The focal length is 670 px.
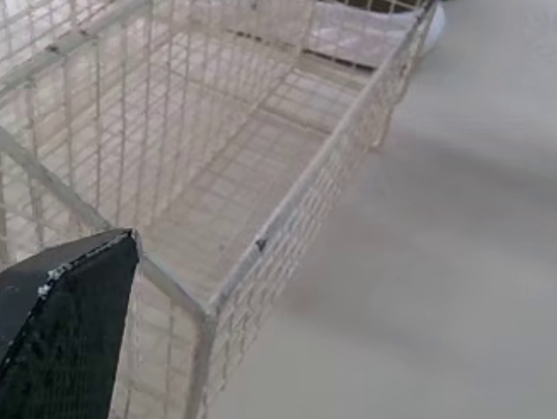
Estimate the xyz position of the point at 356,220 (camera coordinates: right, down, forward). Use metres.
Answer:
(0.041, 0.005, 0.352)

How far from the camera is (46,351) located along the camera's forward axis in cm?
7.0

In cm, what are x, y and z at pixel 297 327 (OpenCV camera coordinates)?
(0.8, 5.1, 29.2)

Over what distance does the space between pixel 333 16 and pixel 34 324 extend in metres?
0.408

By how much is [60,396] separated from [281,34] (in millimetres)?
364

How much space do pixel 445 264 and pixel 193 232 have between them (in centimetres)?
12.7

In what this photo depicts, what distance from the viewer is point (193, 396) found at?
0.187 metres

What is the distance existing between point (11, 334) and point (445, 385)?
0.808 feet

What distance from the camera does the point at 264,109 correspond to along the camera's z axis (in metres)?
0.407

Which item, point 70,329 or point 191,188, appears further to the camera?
point 191,188

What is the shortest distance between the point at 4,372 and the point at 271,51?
1.217 feet

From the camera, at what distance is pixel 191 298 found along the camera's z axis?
166 mm

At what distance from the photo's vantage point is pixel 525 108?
1.546ft

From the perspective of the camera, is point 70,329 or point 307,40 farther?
point 307,40

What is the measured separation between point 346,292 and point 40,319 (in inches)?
9.90

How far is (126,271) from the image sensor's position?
0.317 feet

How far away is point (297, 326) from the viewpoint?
29.3 centimetres

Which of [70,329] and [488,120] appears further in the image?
[488,120]

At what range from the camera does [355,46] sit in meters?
0.454

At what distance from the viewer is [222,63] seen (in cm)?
39.4

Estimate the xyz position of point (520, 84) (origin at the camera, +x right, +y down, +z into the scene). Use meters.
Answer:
(0.181, -0.094, 0.495)
